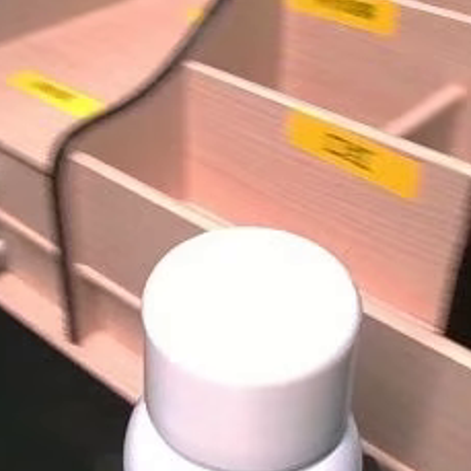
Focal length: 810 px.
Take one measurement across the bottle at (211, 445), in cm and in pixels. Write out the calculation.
Physical span ~ 3.9 cm
Edges: (126, 445), (358, 445)
Span in pixels = 358 - 126 = 232 px
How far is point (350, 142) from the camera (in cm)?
25.9
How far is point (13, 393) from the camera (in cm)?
30.4
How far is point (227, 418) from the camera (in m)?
0.12
